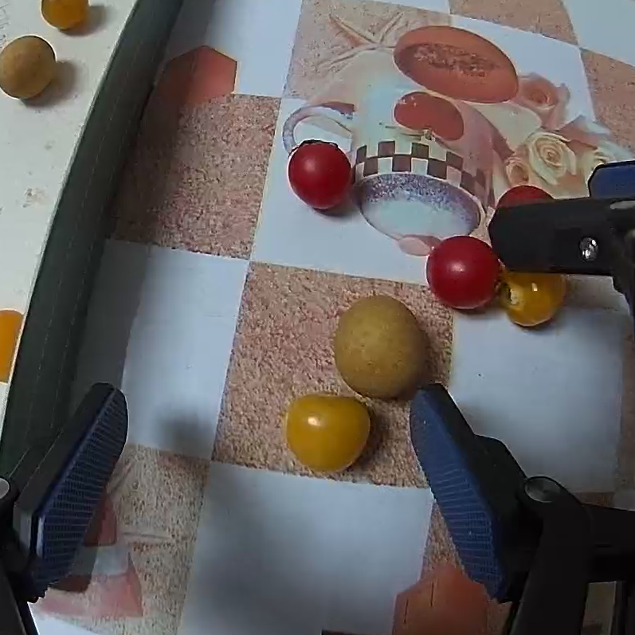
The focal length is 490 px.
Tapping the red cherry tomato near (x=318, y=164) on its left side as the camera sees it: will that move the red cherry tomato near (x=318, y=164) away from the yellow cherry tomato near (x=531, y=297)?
No.
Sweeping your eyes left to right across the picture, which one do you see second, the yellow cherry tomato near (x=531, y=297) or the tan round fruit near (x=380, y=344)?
The yellow cherry tomato.
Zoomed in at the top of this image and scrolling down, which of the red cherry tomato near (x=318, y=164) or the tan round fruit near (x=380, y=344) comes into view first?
The red cherry tomato.
